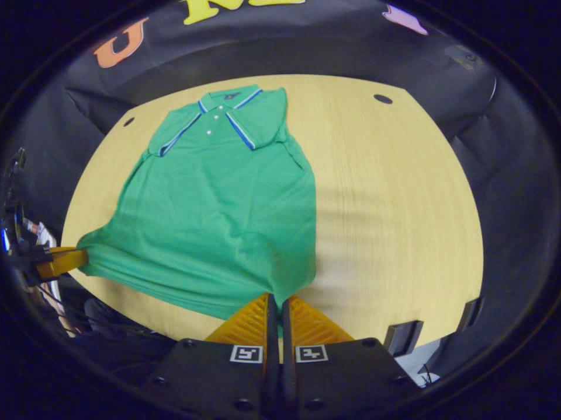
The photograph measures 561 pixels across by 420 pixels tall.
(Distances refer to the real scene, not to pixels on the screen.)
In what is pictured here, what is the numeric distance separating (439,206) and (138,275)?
491 millimetres

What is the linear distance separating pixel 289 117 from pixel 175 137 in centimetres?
24.7

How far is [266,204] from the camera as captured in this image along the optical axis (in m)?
0.250

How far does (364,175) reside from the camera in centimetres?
26.3

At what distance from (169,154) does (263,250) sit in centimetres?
28.8

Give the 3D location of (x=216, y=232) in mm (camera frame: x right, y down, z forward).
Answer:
(-84, 33, 236)

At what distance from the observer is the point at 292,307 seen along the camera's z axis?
0.117 meters

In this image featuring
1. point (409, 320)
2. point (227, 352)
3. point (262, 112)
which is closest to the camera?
point (227, 352)

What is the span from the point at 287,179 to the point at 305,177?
0.086 feet

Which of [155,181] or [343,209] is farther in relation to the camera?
[155,181]

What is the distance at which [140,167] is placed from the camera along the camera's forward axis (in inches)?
12.03

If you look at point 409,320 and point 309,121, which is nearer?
point 409,320

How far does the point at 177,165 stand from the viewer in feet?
0.969

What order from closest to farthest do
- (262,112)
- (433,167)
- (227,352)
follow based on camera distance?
(227,352) < (433,167) < (262,112)

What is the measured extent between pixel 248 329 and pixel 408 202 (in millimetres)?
276

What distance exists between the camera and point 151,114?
1.410ft

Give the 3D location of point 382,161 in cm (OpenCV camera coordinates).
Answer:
(17.1, -9.3, 27.3)

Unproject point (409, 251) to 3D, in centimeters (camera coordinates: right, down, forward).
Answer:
(17.9, 6.3, 20.9)

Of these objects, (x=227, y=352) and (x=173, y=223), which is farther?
(x=173, y=223)

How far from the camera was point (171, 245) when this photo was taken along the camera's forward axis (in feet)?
0.750

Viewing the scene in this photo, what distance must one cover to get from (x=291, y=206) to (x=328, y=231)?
60 millimetres

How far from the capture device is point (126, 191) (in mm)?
282

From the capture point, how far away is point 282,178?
0.874 ft
